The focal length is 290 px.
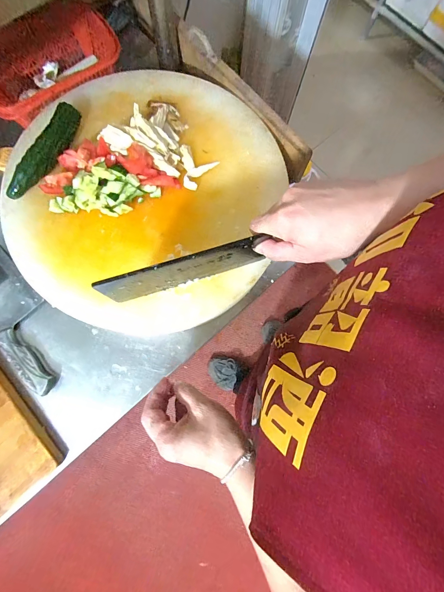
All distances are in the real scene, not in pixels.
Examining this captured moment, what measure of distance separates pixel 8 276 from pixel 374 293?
50.5cm

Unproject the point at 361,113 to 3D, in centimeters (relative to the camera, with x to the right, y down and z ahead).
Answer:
(79.0, -102.8, 163.9)

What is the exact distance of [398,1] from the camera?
4.438ft

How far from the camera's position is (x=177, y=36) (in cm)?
48.0

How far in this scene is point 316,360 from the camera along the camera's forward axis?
19.5cm

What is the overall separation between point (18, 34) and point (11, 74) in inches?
2.39

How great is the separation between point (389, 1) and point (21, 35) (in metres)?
1.725

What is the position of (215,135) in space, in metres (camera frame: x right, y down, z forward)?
(-0.009, -0.247, 0.446)

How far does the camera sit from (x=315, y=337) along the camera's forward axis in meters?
0.217

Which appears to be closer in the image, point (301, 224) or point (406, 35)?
point (301, 224)

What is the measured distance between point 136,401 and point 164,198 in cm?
29.6

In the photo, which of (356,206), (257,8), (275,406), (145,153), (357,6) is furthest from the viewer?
(357,6)

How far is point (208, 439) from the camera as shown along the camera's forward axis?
300 millimetres

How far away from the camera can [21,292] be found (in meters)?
0.447

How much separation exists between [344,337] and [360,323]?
1.3 centimetres

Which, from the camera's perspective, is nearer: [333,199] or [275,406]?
[275,406]

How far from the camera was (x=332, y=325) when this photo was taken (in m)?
0.206

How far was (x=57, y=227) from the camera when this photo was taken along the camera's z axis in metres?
0.402

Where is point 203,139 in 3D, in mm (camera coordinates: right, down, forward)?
(-28, -239, 442)

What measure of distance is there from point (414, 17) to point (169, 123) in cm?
174.0

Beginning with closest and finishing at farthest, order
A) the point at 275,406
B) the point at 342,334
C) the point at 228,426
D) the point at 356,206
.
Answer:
the point at 342,334 < the point at 275,406 < the point at 356,206 < the point at 228,426

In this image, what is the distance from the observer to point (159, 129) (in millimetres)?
409

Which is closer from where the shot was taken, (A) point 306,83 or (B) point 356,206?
(B) point 356,206
